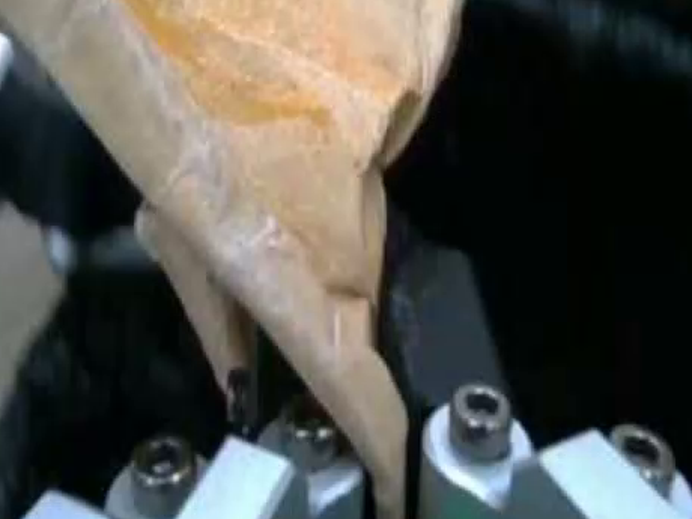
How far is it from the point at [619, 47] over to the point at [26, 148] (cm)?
approximately 16.1 cm

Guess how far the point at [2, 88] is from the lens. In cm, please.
approximately 16.9 cm

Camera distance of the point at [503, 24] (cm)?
approximately 21.9 cm

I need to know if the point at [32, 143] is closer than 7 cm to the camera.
nope

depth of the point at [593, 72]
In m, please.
approximately 0.214 m

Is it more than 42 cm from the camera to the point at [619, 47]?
nope

